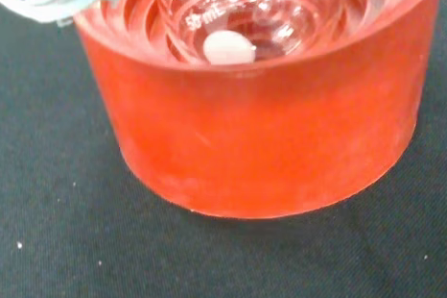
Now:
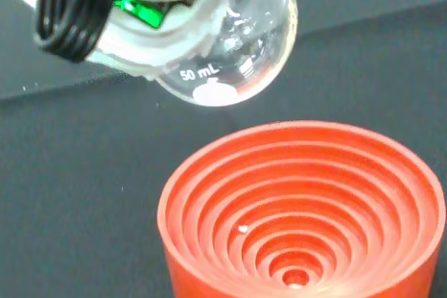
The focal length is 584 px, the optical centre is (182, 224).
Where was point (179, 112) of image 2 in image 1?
out of view
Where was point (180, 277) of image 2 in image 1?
[96, 58]
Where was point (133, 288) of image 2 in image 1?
[69, 109]
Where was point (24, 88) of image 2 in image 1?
out of view
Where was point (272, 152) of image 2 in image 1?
out of view
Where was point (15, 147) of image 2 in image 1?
out of view
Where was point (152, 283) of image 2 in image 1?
[92, 101]
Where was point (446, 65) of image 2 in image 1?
out of view
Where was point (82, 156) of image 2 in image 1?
out of view
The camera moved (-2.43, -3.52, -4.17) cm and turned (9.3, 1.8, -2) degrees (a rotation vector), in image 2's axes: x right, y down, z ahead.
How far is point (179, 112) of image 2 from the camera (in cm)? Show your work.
In image 1: out of view, so can't triangulate
Depth ~ 34.3 cm
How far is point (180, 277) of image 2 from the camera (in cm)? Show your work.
In image 1: (96, 58)
Lens distortion: small
Corrected for the turn = (96, 58) rotated by (-9.3, -1.8, 2) degrees = (84, 153)
Shift in y = 153 - 277 = -124 px
Pixels from centre = 153 - 224 = -71 px
Depth = (focal length * move down - pixels from centre * move ahead) / shift = (584 * (-3.52) - (-71) * (-4.17)) / (-124) = (-2055.68 - 296.07) / (-124) = -2351.75 / (-124) = 19.0 cm
